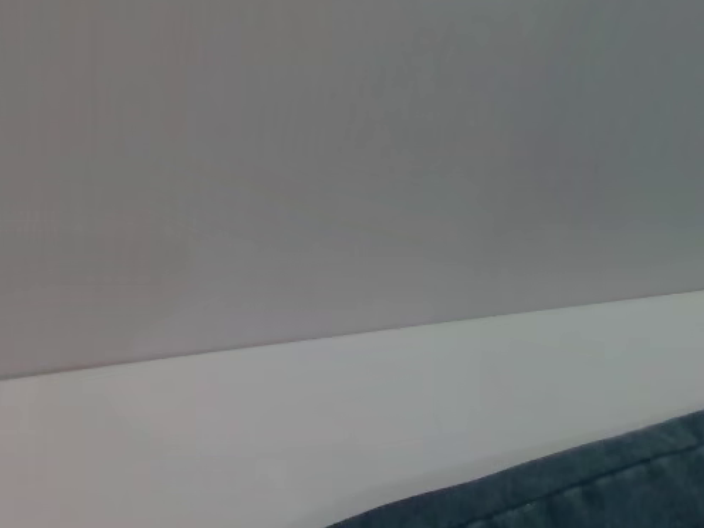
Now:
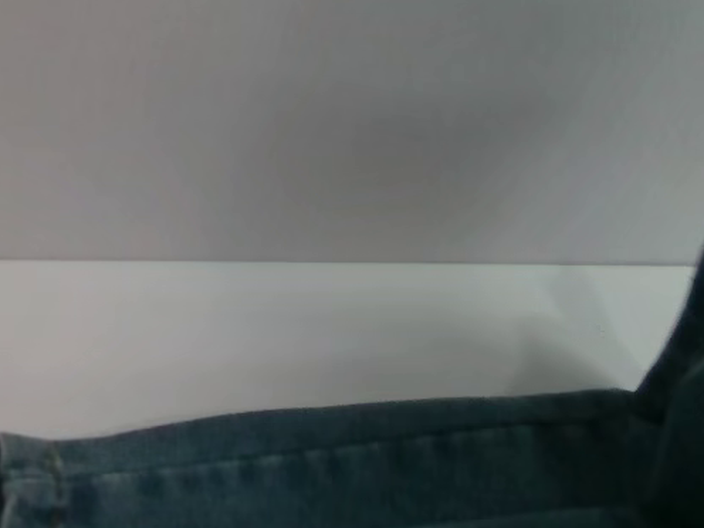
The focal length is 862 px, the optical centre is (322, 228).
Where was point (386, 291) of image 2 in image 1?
[616, 328]
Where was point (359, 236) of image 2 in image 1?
[587, 279]
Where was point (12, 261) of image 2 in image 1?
[294, 338]
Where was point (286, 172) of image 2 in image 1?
[523, 237]
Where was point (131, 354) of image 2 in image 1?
[410, 416]
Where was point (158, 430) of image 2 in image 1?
[450, 489]
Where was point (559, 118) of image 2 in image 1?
out of view
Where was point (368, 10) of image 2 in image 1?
[602, 97]
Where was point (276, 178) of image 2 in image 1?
[514, 243]
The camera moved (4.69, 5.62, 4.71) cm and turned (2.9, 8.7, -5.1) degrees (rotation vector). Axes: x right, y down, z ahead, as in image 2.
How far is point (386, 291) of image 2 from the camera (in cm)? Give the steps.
Same point in image 1: (616, 328)
Lens distortion: small
With the camera's turn undone = (616, 328) rotated by (-2.9, -8.7, 5.1) degrees = (466, 387)
Disparity in y = 387 - 291 = 96 px
Pixels from centre = 387 - 228 = 159 px
Depth = (focal length · move down - pixels from centre · move ahead) / disparity = (862 · 5.62 - 159 · 4.71) / 96 = (4844.44 - 748.89) / 96 = 4095.55 / 96 = 42.7 cm
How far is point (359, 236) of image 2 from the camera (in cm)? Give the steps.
Same point in image 1: (587, 279)
Lens distortion: small
With the camera's turn undone = (587, 279) rotated by (-2.9, -8.7, 5.1) degrees = (443, 338)
Disparity in y = 338 - 236 = 102 px
Pixels from centre = 338 - 228 = 110 px
Depth = (focal length · move down - pixels from centre · move ahead) / disparity = (862 · 5.62 - 110 · 4.71) / 102 = (4844.44 - 518.1) / 102 = 4326.34 / 102 = 42.4 cm
